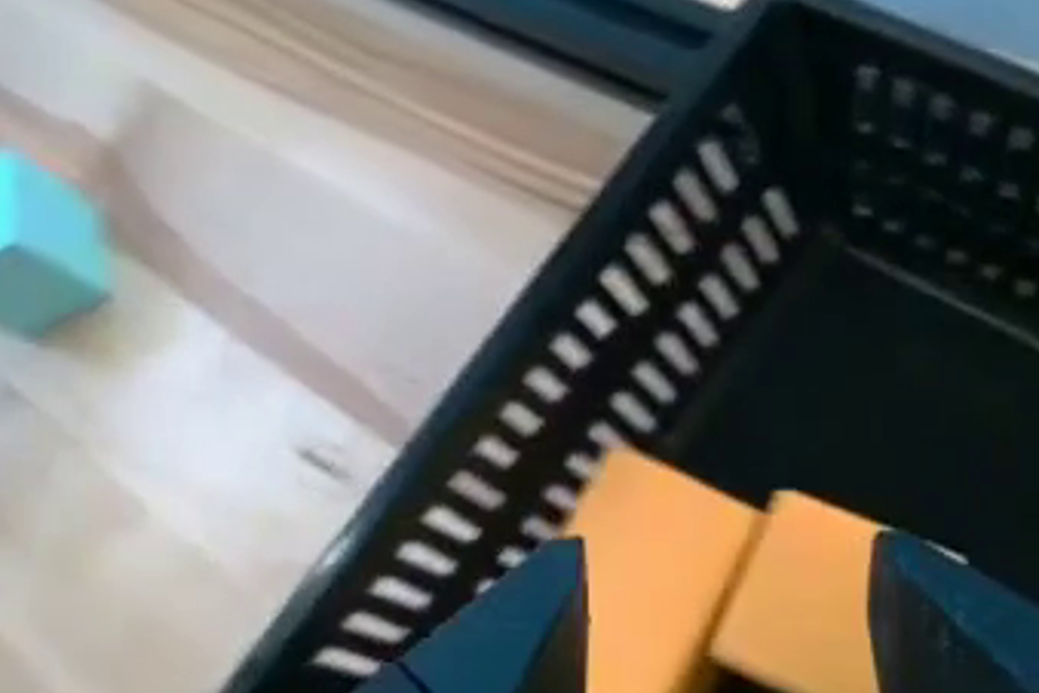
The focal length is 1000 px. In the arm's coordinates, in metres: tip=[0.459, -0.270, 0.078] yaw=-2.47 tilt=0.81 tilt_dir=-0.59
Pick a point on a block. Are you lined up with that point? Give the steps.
Block: at (7, 240)
Spot straight below the gripper: (811, 646)
Error right in the image ≈ -0.184 m
Error up in the image ≈ 0.104 m
Image right, in the arm's axes = (cos(yaw), sin(yaw)) = (cos(-2.47), sin(-2.47)) = (-0.783, -0.622)
Image up, in the arm's axes = (-sin(yaw), cos(yaw)) = (0.622, -0.783)
Move = error right * image right + error up * image up = -0.184 * (-0.783, -0.622) + 0.104 * (0.622, -0.783) = (0.209, 0.033) m
Target = tip + move = (0.459, -0.270) + (0.209, 0.033) = (0.668, -0.237) m
Length of the move = sqrt(0.209^2 + 0.033^2) = 0.212 m
Lined up (within 0.02 m)? 0.212 >= 0.02, so no
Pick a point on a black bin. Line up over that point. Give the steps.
Black bin: at (921, 295)
Spot straight below the gripper: (811, 646)
Error right in the image ≈ 0.022 m
Error up in the image ≈ 0.072 m
Image right, in the arm's axes = (cos(yaw), sin(yaw)) = (cos(-2.47), sin(-2.47)) = (-0.783, -0.622)
Image up, in the arm's axes = (-sin(yaw), cos(yaw)) = (0.622, -0.783)
Move = error right * image right + error up * image up = 0.022 * (-0.783, -0.622) + 0.072 * (0.622, -0.783) = (0.028, -0.070) m
Target = tip + move = (0.459, -0.270) + (0.028, -0.070) = (0.487, -0.340) m
Length of the move = sqrt(0.028^2 + (-0.070)^2) = 0.075 m
Lined up to begin with (within 0.02 m)? 0.075 >= 0.02, so no
